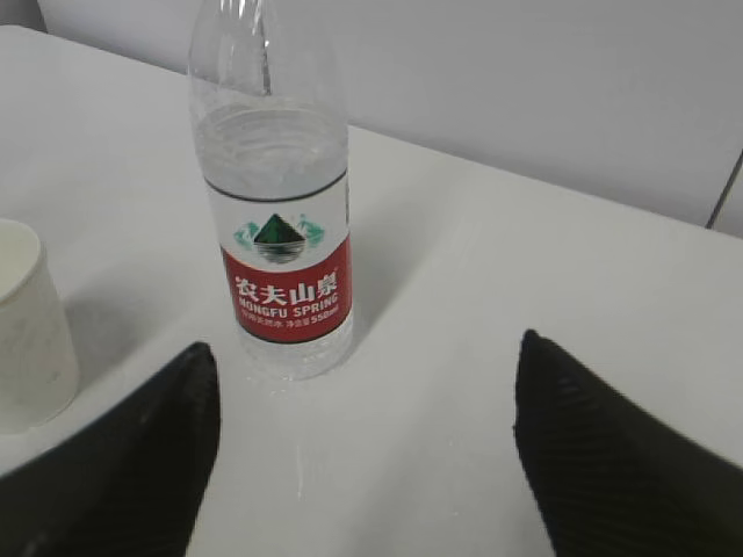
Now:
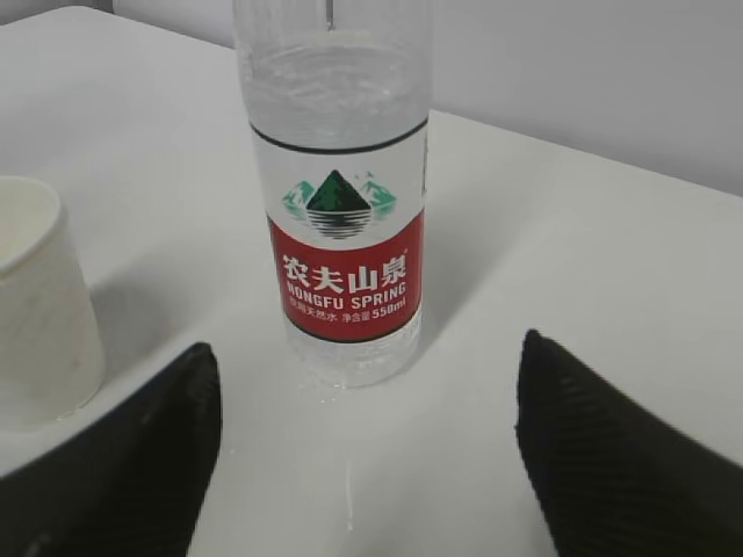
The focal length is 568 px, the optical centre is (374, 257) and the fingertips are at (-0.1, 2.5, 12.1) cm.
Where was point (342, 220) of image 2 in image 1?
[282, 249]
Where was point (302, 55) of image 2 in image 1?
[244, 123]
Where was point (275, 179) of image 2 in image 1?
[227, 220]
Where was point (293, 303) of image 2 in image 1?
[245, 314]
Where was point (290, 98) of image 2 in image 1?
[237, 158]
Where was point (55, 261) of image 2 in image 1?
[38, 290]
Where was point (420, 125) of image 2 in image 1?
[341, 176]
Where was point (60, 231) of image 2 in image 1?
[43, 263]
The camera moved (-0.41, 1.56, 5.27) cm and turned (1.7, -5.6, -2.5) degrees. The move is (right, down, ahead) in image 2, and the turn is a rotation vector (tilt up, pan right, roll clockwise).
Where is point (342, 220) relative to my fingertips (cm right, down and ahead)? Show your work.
Same point in image 1: (282, 249)
Lens distortion: small
Corrected for the turn = (282, 249) rotated by (-1.7, 5.6, 2.5) degrees = (338, 263)
Disparity in y = 263 − 220 = 43 px
Pixels from centre = 263 − 257 = 6 px
Depth = (focal length × move down − pixels from centre × move ahead) / disparity = (568 × 1.56 − 6 × 5.27) / 43 = (886.08 − 31.62) / 43 = 854.46 / 43 = 19.9 cm
Right of the camera = (x − centre x) × depth / focal length = (342 − 374) × 19.9 / 568 = -1.1 cm
Down from the camera = (y − centre y) × depth / focal length = (220 − 257) × 19.9 / 568 = -1.3 cm
From the fingertips = (right, down, depth) − fingertips = (-1.1, -1.3, 19.9) − (-0.1, 2.5, 12.1) = (-1.0, -3.8, 7.8) cm
If I closed now, would that point be between the fingertips? no
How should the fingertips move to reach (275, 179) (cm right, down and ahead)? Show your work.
Same point in image 1: (227, 220)
Lens distortion: small
Corrected for the turn = (227, 220) rotated by (-1.7, 5.6, 2.5) degrees = (286, 232)
Disparity in y = 232 − 179 = 53 px
Pixels from centre = 232 − 257 = -25 px
Depth = (focal length × move down − pixels from centre × move ahead) / disparity = (568 × 1.56 − (-25) × 5.27) / 53 = (886.08 − (-131.75)) / 53 = 1017.83 / 53 = 19.2 cm
Right of the camera = (x − centre x) × depth / focal length = (275 − 374) × 19.2 / 568 = -3.3 cm
Down from the camera = (y − centre y) × depth / focal length = (179 − 257) × 19.2 / 568 = -2.6 cm
From the fingertips = (right, down, depth) − fingertips = (-3.3, -2.6, 19.2) − (-0.1, 2.5, 12.1) = (-3.2, -5.1, 7.1) cm
If I closed now, would that point be between the fingertips? no
